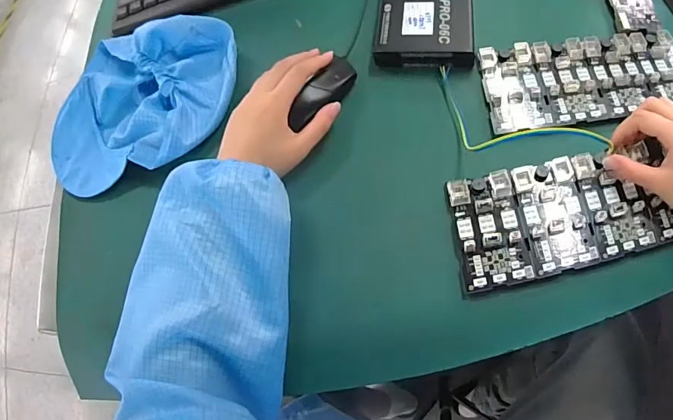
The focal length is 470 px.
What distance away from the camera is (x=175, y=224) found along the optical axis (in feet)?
1.239

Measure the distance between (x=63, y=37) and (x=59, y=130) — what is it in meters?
1.780

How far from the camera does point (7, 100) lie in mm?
1665

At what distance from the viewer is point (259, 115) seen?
1.325 ft

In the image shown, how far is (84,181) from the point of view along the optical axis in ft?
1.568

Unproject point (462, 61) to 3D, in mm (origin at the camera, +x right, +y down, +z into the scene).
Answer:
(121, -141, 424)

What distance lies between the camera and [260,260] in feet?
1.209

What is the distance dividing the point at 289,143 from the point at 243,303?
14.4 centimetres

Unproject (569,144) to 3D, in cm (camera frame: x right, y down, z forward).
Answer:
(20.5, -5.1, 37.4)

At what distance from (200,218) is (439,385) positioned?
77.2cm

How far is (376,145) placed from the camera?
0.433 m

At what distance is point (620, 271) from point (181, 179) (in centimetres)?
37.6

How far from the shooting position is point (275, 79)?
40.9cm

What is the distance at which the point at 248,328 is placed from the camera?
14.14 inches

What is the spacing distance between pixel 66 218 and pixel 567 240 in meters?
0.507

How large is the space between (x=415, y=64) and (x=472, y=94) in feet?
0.215

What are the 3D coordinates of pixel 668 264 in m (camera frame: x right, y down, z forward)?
(0.273, 0.060, 0.320)

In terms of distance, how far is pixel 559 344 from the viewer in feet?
2.108
